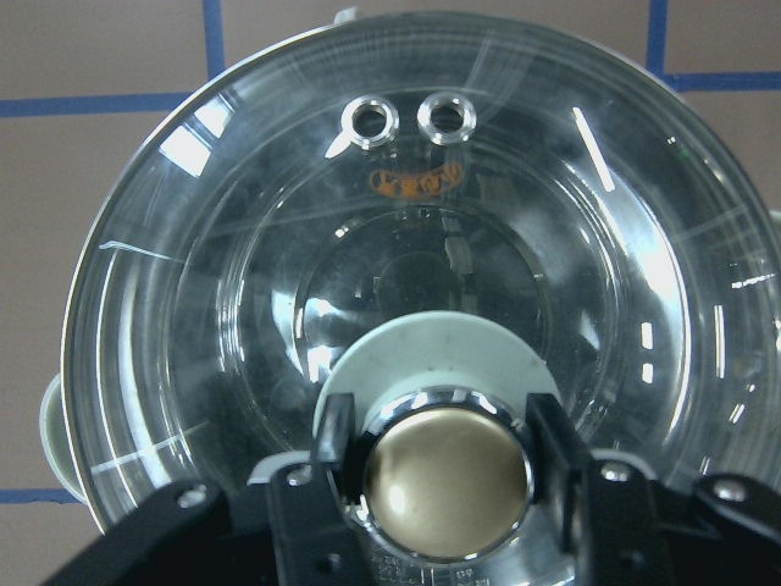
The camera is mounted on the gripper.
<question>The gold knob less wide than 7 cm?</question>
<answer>yes</answer>
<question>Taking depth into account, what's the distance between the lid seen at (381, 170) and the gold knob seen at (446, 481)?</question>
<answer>approx. 10.6 cm</answer>
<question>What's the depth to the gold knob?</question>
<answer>approx. 13.0 cm</answer>
